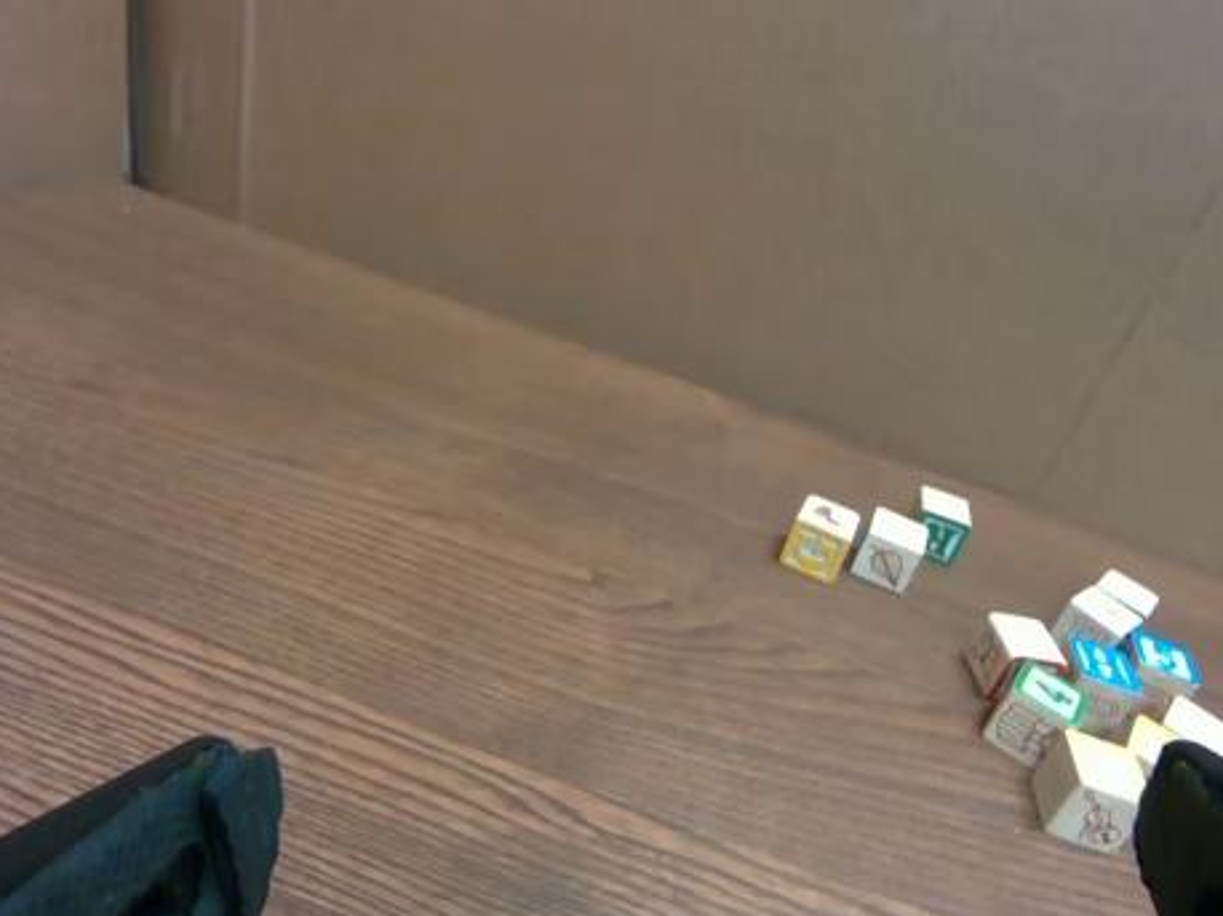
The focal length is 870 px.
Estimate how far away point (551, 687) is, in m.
0.338
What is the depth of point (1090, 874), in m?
0.332
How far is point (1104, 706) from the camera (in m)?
0.388
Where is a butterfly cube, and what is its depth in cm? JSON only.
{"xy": [1042, 706], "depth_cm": 36.8}
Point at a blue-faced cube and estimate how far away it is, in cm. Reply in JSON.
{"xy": [1104, 668], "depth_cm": 40.2}
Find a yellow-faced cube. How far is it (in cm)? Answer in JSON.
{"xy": [823, 532], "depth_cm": 44.7}
